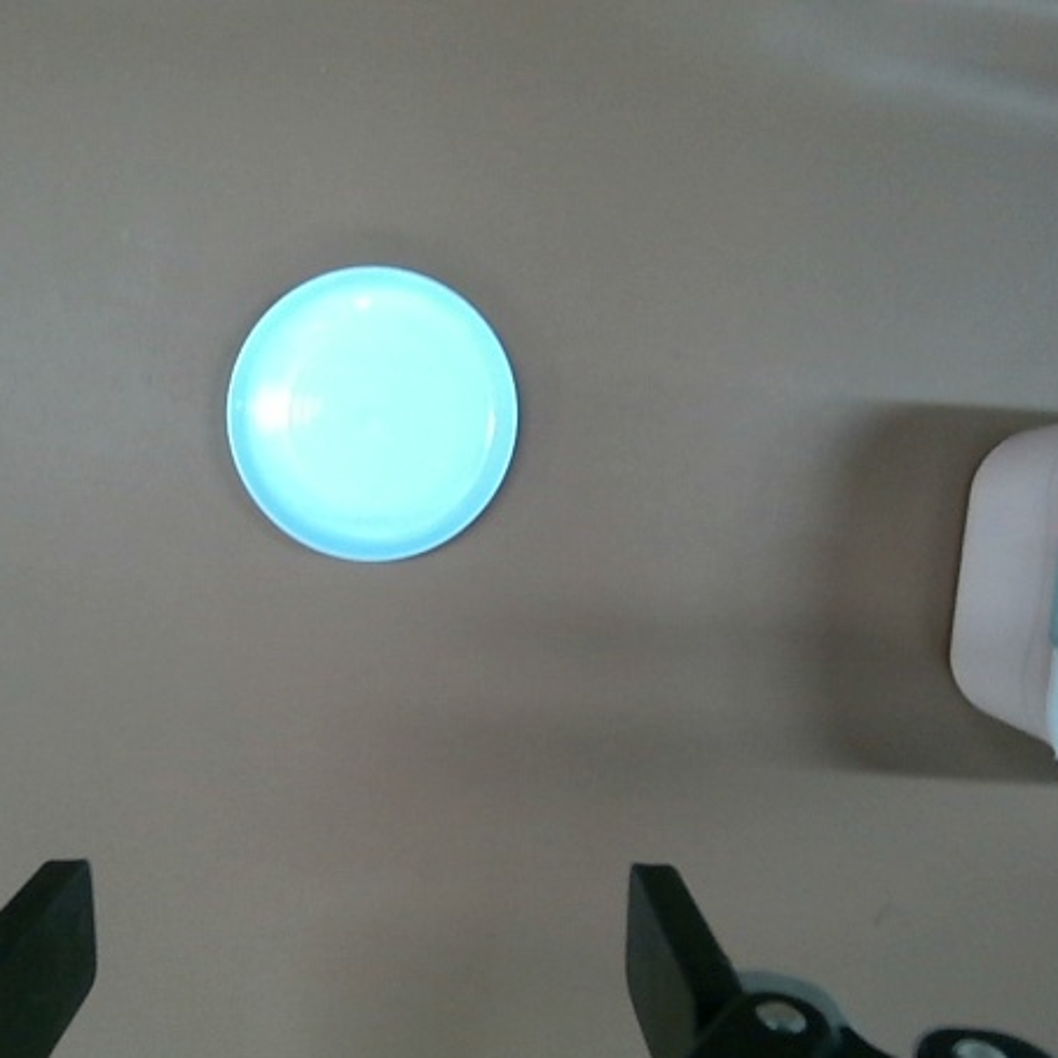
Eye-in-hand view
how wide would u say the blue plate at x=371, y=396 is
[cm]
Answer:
18.5 cm.
